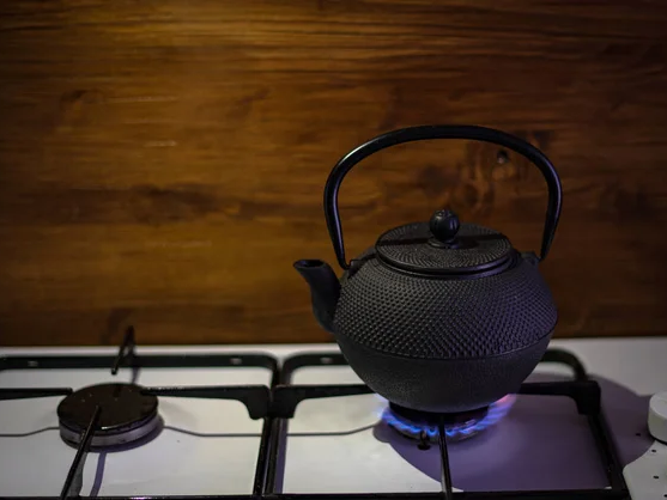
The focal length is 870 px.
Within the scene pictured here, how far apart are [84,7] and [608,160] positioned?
655mm

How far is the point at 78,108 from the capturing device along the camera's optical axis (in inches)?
41.0

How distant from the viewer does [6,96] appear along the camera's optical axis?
104 centimetres

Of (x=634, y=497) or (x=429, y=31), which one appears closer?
(x=634, y=497)

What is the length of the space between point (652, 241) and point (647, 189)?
7 cm

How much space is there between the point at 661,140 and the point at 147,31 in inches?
25.0

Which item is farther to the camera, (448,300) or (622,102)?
(622,102)

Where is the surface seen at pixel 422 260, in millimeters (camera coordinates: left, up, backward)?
(-86, -10, -840)

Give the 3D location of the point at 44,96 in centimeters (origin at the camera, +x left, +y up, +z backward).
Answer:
(35, 18, -104)

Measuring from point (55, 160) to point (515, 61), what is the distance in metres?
0.57

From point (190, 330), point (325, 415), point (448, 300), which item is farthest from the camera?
point (190, 330)

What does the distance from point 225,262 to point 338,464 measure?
34 cm

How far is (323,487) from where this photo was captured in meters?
0.85

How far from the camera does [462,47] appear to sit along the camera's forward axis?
102 centimetres

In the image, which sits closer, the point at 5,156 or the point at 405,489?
the point at 405,489

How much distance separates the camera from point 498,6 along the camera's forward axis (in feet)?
3.32

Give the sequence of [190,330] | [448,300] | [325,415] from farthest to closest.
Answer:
1. [190,330]
2. [325,415]
3. [448,300]

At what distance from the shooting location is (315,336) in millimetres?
1151

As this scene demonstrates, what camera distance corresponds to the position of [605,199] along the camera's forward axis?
1.09m

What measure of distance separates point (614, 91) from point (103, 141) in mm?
622

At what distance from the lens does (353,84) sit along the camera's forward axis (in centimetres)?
104

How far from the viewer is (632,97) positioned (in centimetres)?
105

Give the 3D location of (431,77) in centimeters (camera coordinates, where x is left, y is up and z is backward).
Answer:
(-12, 21, -103)
